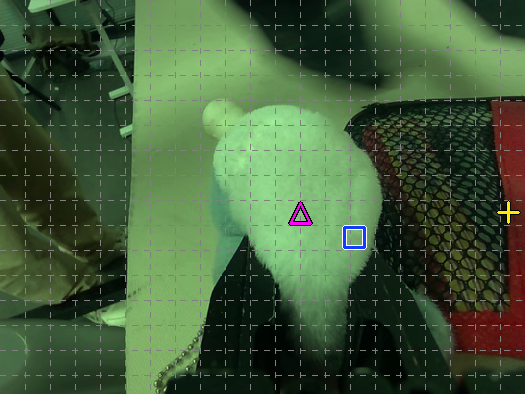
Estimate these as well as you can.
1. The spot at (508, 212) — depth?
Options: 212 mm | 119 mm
119 mm
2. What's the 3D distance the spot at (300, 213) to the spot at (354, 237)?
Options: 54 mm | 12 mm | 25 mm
12 mm
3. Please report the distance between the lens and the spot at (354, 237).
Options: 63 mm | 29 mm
63 mm
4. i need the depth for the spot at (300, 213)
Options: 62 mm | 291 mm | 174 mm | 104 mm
62 mm
